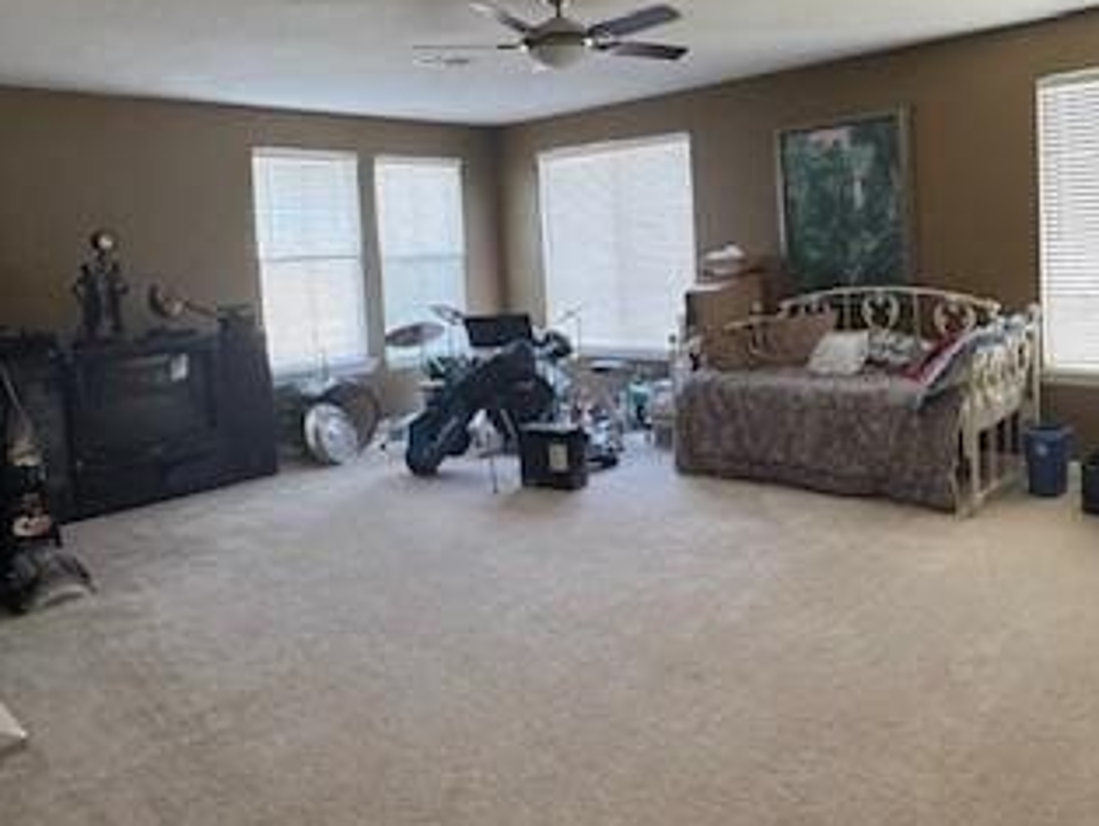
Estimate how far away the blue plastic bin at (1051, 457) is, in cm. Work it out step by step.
Edges: (1047, 425), (1047, 498)
Real size ≈ 38.7 cm
Size in the image = 498 − 425 = 73 px
Focal length ≈ 950 px
Distance from the camera = focal length × real size ÷ size in the image = 950 × 38.7 ÷ 73 = 503.6 cm
